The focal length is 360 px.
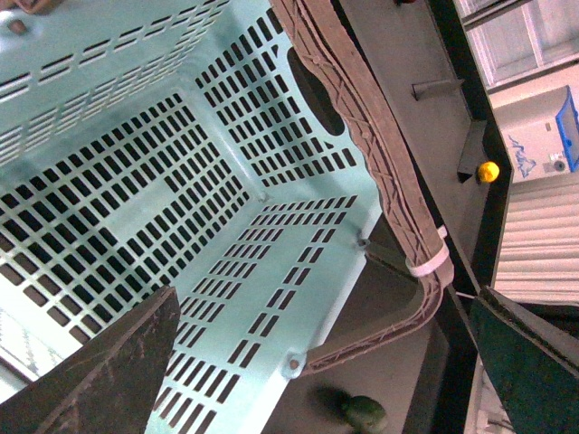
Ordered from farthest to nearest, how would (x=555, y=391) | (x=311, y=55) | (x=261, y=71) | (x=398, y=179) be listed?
(x=261, y=71), (x=398, y=179), (x=311, y=55), (x=555, y=391)

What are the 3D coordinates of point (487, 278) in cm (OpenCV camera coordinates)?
(57.8, 17.1, 104.7)

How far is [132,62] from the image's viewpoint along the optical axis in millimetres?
308

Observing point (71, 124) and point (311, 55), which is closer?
point (311, 55)

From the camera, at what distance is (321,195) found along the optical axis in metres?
0.460

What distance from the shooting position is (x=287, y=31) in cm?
16.5

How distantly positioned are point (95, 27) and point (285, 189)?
312 millimetres

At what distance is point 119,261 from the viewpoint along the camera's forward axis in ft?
1.249

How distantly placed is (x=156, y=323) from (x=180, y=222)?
36.5cm

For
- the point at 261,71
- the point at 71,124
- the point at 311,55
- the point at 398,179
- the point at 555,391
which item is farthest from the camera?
the point at 261,71

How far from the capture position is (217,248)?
0.464 metres

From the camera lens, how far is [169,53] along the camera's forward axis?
1.165 feet

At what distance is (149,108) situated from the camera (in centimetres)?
42.4

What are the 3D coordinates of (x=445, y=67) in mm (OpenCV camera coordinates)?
(543, -533, 1246)

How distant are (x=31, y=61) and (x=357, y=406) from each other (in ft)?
2.031

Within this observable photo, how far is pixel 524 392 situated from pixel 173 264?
1.282 feet

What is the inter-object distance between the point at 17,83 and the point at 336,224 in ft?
0.963

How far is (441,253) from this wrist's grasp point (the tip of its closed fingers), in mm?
146

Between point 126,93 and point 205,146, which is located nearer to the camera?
point 126,93

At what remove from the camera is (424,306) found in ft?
0.768

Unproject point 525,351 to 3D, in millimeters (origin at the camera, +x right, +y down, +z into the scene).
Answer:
(53, 29, 80)

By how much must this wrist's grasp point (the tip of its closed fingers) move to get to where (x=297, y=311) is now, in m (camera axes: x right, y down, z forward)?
(-0.002, 0.057, 0.211)

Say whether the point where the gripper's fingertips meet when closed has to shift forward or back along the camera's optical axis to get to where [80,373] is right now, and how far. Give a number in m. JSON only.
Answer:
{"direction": "back", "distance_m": 0.036}

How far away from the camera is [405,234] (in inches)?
8.16

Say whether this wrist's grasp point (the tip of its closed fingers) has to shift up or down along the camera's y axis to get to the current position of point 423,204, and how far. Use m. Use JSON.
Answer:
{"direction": "up", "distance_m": 0.031}

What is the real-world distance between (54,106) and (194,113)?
20.6 centimetres

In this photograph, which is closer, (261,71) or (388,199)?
(388,199)
